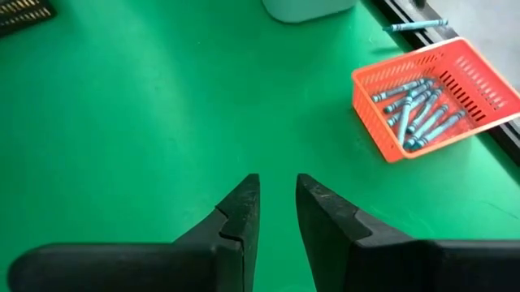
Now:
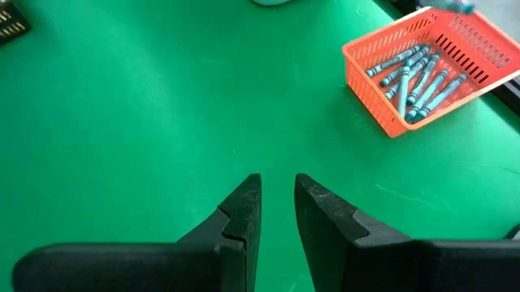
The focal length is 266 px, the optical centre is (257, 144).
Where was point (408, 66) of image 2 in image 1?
[411, 97]
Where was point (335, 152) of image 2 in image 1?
[334, 169]
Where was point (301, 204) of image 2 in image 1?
on the gripper
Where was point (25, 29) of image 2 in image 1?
[51, 15]
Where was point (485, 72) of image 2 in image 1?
[482, 112]
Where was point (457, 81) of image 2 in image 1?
[456, 117]
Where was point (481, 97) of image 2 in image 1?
[477, 136]
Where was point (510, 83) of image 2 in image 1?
[507, 126]
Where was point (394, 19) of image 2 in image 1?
[404, 51]
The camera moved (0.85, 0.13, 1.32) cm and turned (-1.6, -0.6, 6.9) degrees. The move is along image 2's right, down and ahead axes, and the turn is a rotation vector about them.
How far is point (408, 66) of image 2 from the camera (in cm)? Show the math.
Match in image 1: (411, 97)
Lens distortion: small
With the camera's turn undone = (411, 97) rotated by (1.6, 0.6, -6.9) degrees = (408, 70)
Disparity in y = 70 - 66 = 4 px, too small to triangulate
Depth by eye ≈ 31.3 cm
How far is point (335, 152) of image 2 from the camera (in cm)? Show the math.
Match in image 1: (334, 169)
Lens distortion: small
With the camera's turn undone = (334, 169) rotated by (1.6, 0.6, -6.9) degrees = (339, 152)
Disparity in x = 339 - 335 = 4 px, too small to triangulate
Depth by eye ≈ 29.4 cm
